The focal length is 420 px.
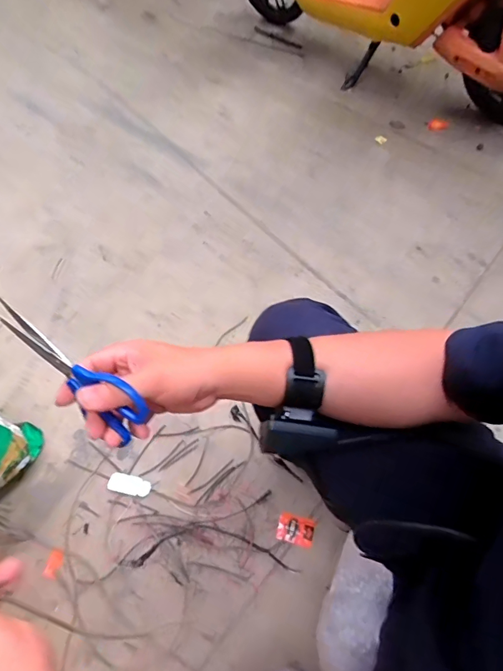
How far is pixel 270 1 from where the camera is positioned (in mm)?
1969

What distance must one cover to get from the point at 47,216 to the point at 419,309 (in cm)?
117.9

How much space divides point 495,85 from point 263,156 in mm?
757

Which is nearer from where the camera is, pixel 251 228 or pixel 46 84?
pixel 251 228

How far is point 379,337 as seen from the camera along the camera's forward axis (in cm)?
40.0

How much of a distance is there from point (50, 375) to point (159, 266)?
433 millimetres

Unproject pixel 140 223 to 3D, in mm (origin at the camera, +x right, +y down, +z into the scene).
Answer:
(-356, -362, 1348)

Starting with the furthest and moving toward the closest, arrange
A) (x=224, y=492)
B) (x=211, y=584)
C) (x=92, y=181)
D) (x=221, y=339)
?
(x=92, y=181) > (x=221, y=339) > (x=224, y=492) > (x=211, y=584)

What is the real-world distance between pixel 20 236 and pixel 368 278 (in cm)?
107.5

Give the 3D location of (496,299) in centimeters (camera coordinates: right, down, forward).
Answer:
(62.6, -9.1, 106.9)

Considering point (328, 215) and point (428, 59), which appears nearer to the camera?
point (328, 215)

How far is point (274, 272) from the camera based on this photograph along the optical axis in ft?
3.94

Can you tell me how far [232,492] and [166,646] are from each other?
283 mm

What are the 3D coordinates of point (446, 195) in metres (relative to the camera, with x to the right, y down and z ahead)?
(0.595, -0.427, 1.280)

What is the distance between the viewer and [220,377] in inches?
14.42

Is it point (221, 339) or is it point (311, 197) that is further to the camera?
point (311, 197)

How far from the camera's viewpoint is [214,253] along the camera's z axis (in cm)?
126.3

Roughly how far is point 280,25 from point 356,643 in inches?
92.00

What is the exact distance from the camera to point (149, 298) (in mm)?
1172

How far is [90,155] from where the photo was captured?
158.1 cm

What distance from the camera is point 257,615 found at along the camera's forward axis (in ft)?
2.52

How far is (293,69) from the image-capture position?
6.079ft

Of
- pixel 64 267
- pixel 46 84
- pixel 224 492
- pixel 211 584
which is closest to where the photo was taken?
pixel 211 584
